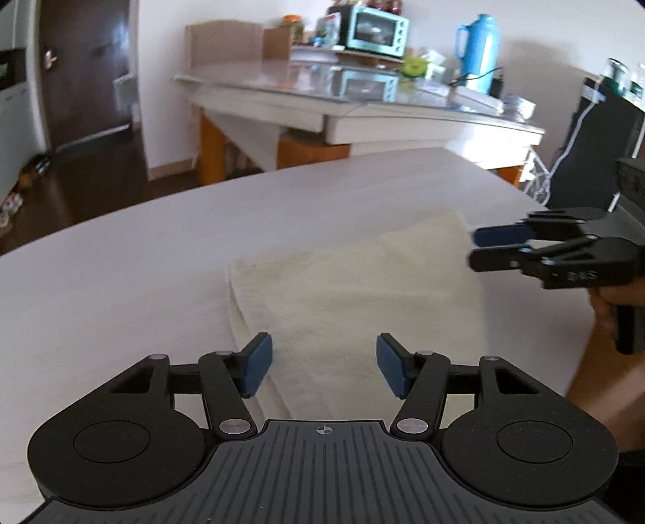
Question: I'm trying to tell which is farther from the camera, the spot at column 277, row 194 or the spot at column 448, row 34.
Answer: The spot at column 448, row 34 is more distant.

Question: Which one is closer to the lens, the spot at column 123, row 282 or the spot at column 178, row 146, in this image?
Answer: The spot at column 123, row 282 is closer to the camera.

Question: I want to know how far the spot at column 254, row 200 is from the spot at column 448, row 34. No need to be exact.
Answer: Straight line: 181 centimetres.

